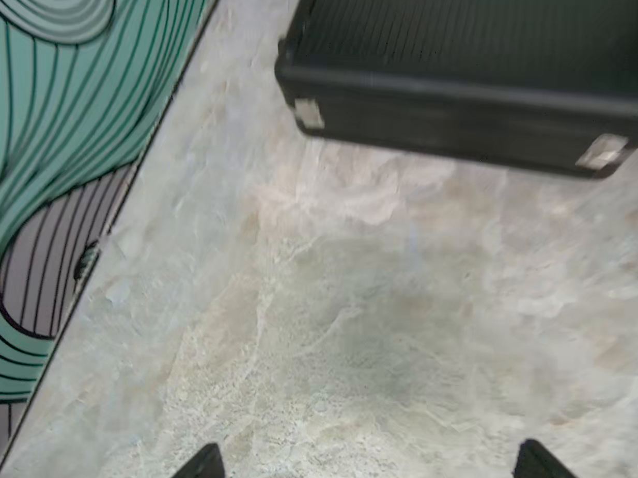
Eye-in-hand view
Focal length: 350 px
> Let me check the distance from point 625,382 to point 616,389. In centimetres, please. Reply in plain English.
The distance from point 625,382 to point 616,389 is 0.6 centimetres.
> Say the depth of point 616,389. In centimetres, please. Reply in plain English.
The estimated depth of point 616,389 from the camera is 15.6 centimetres.
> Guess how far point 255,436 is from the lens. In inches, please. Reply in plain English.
The camera sees point 255,436 at a depth of 7.8 inches.
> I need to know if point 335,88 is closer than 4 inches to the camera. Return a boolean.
false
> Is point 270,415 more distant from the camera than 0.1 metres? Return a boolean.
true
